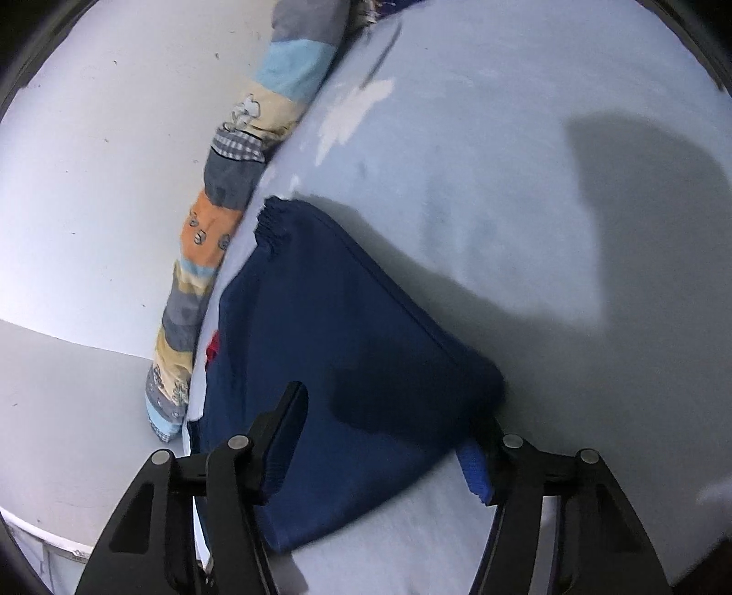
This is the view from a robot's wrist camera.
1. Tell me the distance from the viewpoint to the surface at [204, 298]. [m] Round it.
0.66 m.
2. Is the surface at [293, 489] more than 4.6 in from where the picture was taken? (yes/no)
Yes.
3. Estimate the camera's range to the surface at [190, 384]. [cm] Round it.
81 cm.
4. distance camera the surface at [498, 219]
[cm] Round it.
11 cm.
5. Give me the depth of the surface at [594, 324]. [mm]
75 mm.
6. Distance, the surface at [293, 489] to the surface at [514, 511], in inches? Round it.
6 in.
